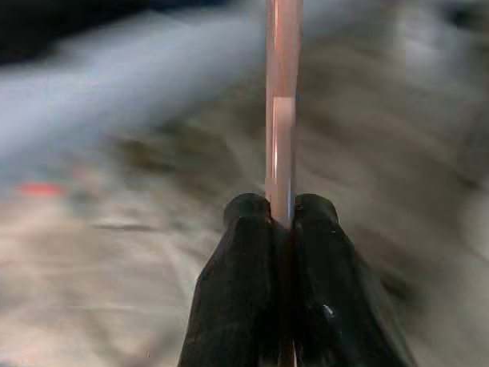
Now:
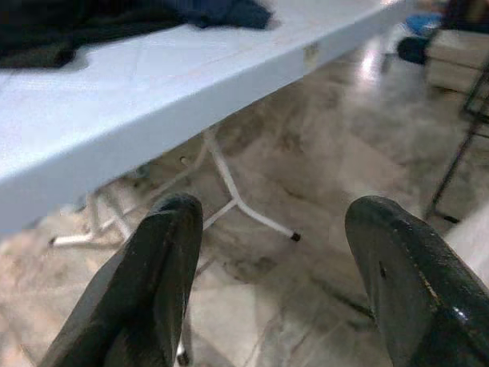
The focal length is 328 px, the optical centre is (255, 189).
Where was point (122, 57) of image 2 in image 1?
[105, 48]
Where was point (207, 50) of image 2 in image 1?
[180, 34]
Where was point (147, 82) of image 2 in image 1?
[119, 67]
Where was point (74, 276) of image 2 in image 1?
[115, 256]
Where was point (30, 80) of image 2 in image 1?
[28, 75]
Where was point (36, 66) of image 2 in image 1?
[34, 63]
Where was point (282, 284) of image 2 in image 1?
hidden
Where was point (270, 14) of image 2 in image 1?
out of view
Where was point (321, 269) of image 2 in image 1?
hidden
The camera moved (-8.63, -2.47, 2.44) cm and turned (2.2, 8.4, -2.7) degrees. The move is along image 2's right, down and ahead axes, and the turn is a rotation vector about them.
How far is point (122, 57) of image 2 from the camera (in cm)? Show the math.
In image 1: (105, 48)
Lens distortion: small
Corrected for the turn = (105, 48) rotated by (-2.2, -8.4, 2.7) degrees = (53, 43)
Parallax in x = 53 - 122 = -69 px
Pixels from centre = 53 - 255 = -202 px
Depth = (focal length * move right - pixels from centre * move ahead) / parallax = (328 * (-8.63) - (-202) * 2.44) / (-69) = (-2830.64 - (-492.88)) / (-69) = -2337.76 / (-69) = 33.9 cm
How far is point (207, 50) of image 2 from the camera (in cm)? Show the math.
In image 1: (180, 34)
Lens distortion: small
Corrected for the turn = (180, 34) rotated by (-2.2, -8.4, 2.7) degrees = (137, 38)
Parallax in x = 137 - 207 = -70 px
Pixels from centre = 137 - 255 = -118 px
Depth = (focal length * move right - pixels from centre * move ahead) / parallax = (328 * (-8.63) - (-118) * 2.44) / (-70) = (-2830.64 - (-287.92)) / (-70) = -2542.72 / (-70) = 36.3 cm
